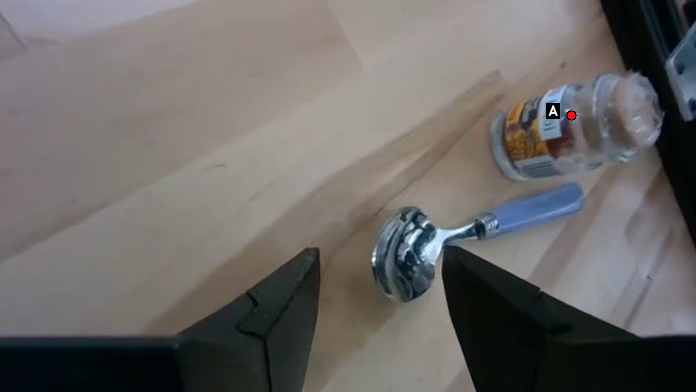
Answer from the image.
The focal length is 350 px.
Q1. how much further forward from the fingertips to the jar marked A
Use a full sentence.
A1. The approach-axis offset between the TCP and the jar marked A is 0.060 m.

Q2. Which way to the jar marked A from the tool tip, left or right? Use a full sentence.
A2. To center on the jar marked A, the arm must translate right.

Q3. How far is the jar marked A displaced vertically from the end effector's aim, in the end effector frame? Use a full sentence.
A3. From the hand camera's perspective, the jar marked A is offset from the gripper centerline by 0.037 m up.

